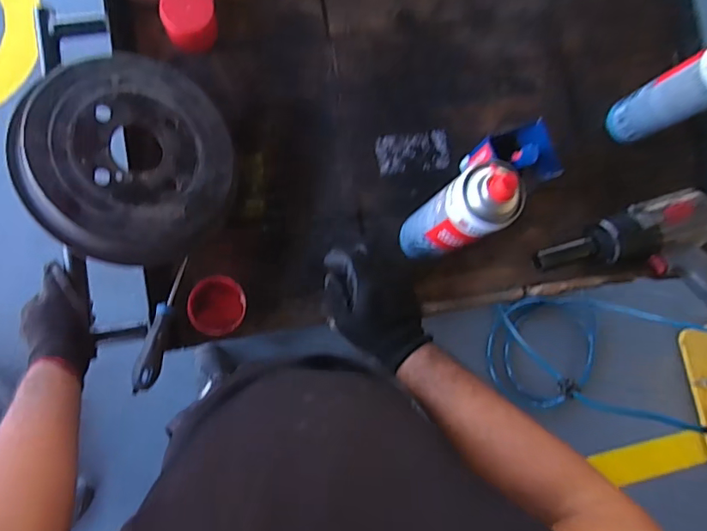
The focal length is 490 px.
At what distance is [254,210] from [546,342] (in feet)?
4.08

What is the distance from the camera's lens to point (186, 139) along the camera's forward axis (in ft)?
1.82

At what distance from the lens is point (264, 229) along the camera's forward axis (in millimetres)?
627

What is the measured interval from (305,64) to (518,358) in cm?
113.4

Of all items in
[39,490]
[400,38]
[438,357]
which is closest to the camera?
[39,490]

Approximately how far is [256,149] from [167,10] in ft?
0.64

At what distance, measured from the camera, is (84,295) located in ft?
1.87

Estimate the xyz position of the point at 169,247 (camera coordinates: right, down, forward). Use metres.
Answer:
(-0.211, -0.021, 0.546)

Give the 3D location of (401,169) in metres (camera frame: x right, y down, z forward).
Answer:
(0.064, -0.129, 0.673)

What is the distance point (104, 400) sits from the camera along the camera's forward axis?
126.3 cm

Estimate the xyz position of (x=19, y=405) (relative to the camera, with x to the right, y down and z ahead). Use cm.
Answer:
(-31.4, 13.2, 43.6)

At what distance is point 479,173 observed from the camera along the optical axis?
0.47 metres

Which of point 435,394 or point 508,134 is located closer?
point 435,394

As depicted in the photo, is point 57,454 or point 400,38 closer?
point 57,454

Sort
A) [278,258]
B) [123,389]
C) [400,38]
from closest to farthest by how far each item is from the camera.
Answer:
[278,258]
[400,38]
[123,389]

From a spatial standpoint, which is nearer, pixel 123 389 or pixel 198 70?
pixel 198 70

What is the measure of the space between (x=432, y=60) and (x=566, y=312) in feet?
3.57

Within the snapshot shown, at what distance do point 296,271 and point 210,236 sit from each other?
0.386ft

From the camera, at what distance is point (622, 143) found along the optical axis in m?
0.73

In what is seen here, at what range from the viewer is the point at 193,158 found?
55.7 centimetres

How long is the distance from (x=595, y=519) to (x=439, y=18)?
0.63 meters

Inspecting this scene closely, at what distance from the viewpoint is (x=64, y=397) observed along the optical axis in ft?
1.53

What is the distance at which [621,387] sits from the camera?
5.830ft
